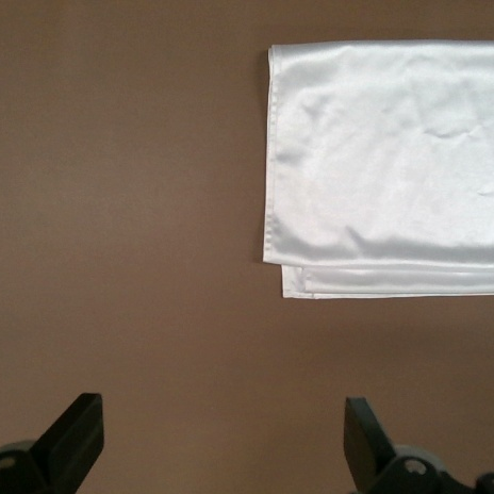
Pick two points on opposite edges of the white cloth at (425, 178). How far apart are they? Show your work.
Physical size ~ 35.6 cm
Edges: (424, 42), (427, 294)
Apparent size = sqrt((427 - 424)**2 + (294 - 42)**2) = 252 px
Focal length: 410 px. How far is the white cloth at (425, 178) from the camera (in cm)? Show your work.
Depth = focal length * physical size / apparent size = 410 * 35.6 / 252 = 57.9 cm
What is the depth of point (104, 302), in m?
0.609
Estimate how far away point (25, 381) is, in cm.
61.8
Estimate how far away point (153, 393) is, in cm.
61.8
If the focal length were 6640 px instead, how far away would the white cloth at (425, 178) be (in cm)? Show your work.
Depth = focal length * physical size / apparent size = 6640 * 35.6 / 252 = 938.0 cm
